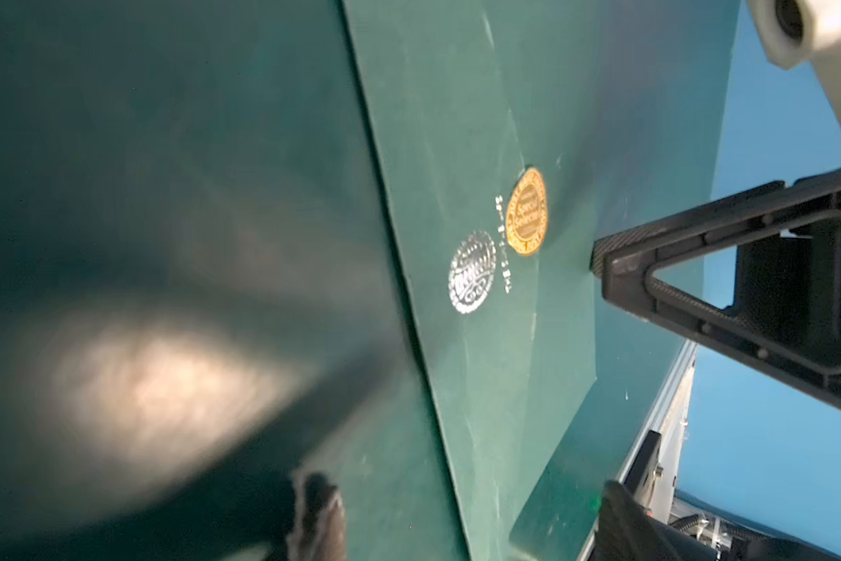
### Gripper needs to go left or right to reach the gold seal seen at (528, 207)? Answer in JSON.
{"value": "right"}

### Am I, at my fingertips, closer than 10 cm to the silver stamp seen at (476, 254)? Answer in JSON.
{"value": true}

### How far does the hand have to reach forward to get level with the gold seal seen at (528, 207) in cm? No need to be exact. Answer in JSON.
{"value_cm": 7}

